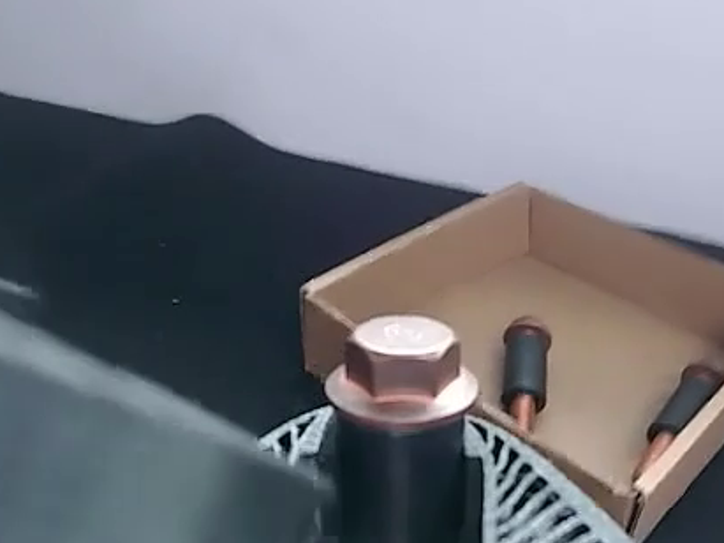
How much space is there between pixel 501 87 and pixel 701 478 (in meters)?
0.249

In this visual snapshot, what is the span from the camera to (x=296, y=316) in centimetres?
42.0

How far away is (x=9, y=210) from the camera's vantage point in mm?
515

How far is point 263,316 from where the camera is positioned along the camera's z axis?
42.0cm

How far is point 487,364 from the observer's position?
0.372 metres

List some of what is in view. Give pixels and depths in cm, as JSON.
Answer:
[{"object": "sleeved bolt", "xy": [398, 522], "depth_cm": 11.7}]

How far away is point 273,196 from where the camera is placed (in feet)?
1.769

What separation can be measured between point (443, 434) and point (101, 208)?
44.7 cm

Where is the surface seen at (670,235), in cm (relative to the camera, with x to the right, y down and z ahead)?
(18.2, -2.2, 46.4)

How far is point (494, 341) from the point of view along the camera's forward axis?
386 mm

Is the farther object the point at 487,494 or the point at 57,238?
the point at 57,238

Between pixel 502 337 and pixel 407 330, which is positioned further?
pixel 502 337

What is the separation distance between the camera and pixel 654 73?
0.427m

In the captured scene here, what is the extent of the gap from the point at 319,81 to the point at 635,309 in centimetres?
23.9

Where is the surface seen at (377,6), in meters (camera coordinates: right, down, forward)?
(0.010, -0.153, 0.469)

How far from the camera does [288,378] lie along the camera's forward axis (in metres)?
0.375

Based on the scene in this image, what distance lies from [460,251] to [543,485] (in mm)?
306

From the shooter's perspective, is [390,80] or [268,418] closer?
[268,418]
